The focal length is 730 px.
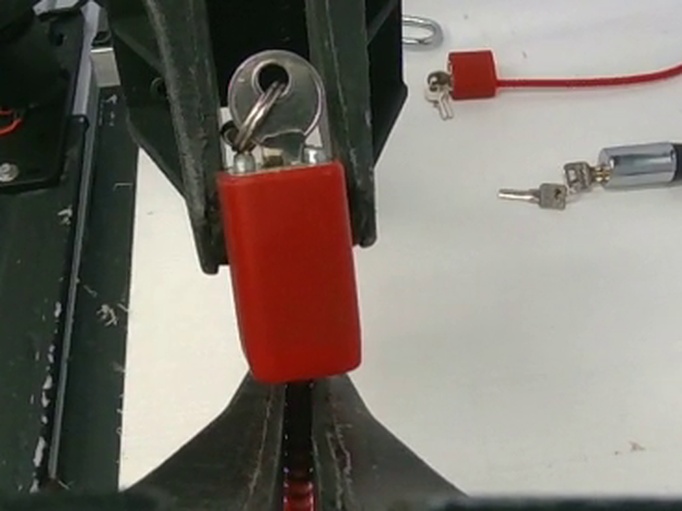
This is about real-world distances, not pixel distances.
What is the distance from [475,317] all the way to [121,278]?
8.66 inches

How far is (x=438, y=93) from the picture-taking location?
0.52 metres

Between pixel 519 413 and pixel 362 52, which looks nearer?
pixel 362 52

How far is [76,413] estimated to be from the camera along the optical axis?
0.40 meters

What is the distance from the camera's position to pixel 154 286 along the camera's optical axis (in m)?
0.44

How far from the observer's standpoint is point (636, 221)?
45.1cm

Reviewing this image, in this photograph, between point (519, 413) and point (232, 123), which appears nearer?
point (232, 123)

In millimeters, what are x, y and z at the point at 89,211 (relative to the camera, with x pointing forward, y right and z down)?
(492, -173, -30)

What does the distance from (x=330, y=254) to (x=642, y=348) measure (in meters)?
0.34

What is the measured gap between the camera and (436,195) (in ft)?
1.55

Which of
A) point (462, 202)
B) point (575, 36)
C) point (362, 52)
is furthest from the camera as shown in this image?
point (575, 36)

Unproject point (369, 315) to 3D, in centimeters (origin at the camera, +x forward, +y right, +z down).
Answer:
(42.1, 1.6, 3.5)

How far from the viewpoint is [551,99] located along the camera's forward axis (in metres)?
0.52

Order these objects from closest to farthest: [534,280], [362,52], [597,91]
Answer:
1. [362,52]
2. [534,280]
3. [597,91]

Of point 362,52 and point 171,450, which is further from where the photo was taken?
point 171,450

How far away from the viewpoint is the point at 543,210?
46.0 centimetres

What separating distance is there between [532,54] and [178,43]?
1.538 feet

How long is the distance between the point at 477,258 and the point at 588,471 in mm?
139

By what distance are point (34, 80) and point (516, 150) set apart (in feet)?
1.14

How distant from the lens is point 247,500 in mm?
74

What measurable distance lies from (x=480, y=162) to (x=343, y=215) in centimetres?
40.0

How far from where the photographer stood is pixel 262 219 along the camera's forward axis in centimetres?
10.0

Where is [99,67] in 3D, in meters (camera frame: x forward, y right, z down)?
(0.567, -0.191, -0.148)
